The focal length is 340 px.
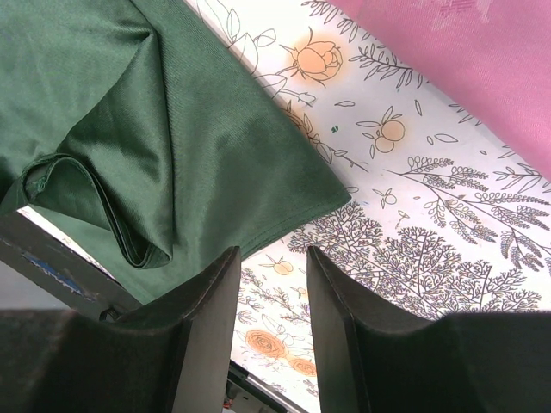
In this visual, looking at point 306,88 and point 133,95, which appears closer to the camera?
point 306,88

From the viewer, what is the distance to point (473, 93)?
4.60 inches

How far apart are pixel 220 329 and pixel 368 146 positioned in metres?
0.105

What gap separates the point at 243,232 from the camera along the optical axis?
0.213 metres

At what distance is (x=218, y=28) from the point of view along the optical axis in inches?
5.87

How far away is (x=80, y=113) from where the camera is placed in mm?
204

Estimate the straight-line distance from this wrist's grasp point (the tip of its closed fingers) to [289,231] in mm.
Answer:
53

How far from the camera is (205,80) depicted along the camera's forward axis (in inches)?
6.56

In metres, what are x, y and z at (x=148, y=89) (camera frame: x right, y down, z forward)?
(-0.066, -0.062, 0.173)

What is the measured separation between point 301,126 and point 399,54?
2.19 inches

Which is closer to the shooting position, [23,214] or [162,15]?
[162,15]

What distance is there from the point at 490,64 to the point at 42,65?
0.227m

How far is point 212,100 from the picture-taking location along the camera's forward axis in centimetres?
17.2

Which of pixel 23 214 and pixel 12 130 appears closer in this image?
pixel 12 130

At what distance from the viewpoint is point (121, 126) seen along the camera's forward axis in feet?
0.626

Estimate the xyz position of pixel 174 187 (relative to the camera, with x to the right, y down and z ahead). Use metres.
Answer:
(-0.063, -0.014, 0.211)

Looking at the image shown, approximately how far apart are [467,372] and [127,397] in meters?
0.043

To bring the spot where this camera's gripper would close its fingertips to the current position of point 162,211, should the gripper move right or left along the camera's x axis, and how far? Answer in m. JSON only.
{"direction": "left", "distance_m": 0.070}

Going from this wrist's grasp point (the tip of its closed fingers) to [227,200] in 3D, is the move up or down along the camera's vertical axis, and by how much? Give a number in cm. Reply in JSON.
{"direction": "up", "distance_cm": 2.5}

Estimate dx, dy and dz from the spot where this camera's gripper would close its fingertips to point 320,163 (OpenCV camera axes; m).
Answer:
(0.024, -0.043, 0.020)

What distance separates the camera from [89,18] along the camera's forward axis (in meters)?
0.167

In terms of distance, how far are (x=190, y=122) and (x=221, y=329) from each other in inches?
4.73

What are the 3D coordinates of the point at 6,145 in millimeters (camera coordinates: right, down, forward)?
(-202, -48, 251)

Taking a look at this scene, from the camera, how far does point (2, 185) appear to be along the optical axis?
25.8 cm

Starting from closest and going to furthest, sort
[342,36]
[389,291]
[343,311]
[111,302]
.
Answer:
[343,311] < [342,36] < [389,291] < [111,302]

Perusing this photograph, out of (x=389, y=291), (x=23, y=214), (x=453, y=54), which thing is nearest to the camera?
(x=453, y=54)

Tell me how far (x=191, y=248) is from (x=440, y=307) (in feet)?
0.550
